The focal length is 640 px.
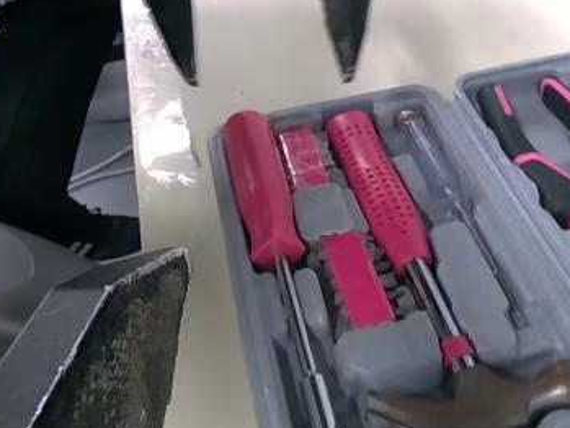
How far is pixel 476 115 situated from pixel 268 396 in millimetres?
172

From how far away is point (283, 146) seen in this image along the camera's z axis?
12.32 inches

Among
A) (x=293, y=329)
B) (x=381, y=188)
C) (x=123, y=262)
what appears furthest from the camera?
(x=381, y=188)

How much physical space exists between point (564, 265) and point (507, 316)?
0.032 meters

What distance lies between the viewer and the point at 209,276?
0.908ft

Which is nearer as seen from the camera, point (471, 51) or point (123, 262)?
point (123, 262)

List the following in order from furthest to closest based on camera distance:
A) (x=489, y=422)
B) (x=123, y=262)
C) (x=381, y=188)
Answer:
(x=381, y=188), (x=489, y=422), (x=123, y=262)

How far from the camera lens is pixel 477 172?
10.90 inches

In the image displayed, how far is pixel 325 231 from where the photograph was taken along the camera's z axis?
10.57 inches

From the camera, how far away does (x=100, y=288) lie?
0.253ft

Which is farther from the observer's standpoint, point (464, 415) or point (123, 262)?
point (464, 415)

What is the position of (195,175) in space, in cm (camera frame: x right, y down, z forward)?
(-4.4, -1.9, 32.9)

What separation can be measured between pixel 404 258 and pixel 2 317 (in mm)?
265

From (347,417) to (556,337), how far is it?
8.1 cm

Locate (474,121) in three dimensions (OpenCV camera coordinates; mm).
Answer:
(92, -45, 302)

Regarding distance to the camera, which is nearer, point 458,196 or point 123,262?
point 123,262

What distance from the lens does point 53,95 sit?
0.939m

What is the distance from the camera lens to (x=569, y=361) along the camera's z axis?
213 millimetres

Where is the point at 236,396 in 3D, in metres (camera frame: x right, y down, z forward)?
(-0.017, 0.066, 0.234)

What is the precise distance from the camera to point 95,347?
71 millimetres

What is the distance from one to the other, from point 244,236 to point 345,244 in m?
0.045

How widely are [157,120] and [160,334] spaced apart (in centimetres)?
29.3

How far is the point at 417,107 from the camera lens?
0.321 meters
